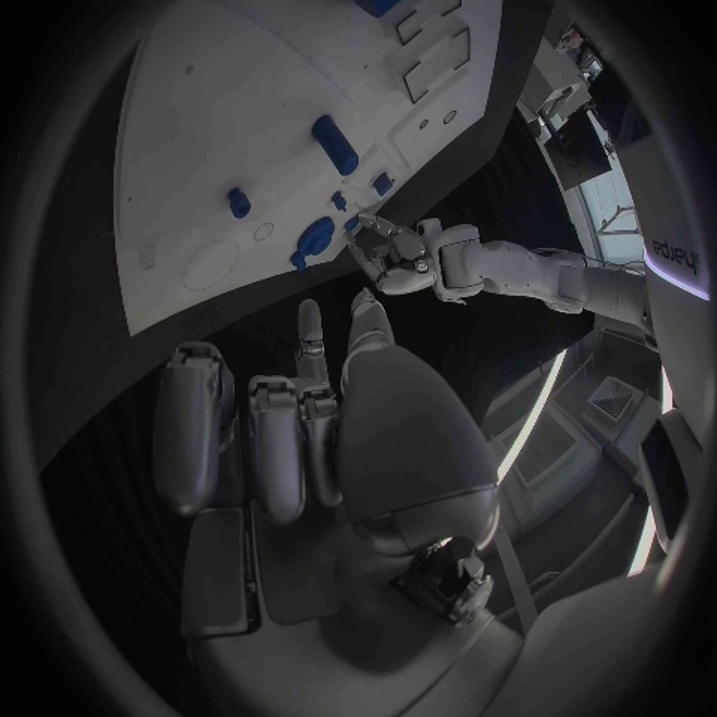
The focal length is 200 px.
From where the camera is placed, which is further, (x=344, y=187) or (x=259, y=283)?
(x=259, y=283)

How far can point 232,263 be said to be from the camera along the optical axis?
19.0 centimetres

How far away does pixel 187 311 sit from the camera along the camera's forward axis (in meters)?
0.195

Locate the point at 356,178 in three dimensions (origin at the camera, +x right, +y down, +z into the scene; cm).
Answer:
(0.2, -17.5, 21.0)

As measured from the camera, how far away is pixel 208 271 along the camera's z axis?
16.6 cm

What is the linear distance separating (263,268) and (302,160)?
153 millimetres

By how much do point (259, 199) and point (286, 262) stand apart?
0.522 feet

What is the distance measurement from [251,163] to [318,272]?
369 millimetres

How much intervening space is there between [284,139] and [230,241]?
99 millimetres

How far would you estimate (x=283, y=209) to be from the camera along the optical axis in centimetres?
17.8

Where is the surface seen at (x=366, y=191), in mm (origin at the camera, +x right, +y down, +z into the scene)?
(17, -190, 252)

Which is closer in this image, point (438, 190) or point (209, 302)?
point (209, 302)

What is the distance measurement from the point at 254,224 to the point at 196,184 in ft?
0.298

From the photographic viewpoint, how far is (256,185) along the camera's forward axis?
0.118m

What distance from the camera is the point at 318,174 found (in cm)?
15.6

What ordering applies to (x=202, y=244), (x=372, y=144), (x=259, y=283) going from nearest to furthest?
1. (x=202, y=244)
2. (x=372, y=144)
3. (x=259, y=283)

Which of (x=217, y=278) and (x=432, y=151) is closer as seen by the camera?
(x=217, y=278)

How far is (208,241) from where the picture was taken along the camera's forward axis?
13.6 cm

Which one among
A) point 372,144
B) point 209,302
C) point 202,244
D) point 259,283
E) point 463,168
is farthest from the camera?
point 463,168

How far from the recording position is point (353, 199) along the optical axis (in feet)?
0.870

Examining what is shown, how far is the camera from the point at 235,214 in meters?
0.108

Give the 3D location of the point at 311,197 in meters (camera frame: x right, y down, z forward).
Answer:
(-0.048, -0.142, 0.194)

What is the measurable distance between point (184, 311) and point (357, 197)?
0.892 ft
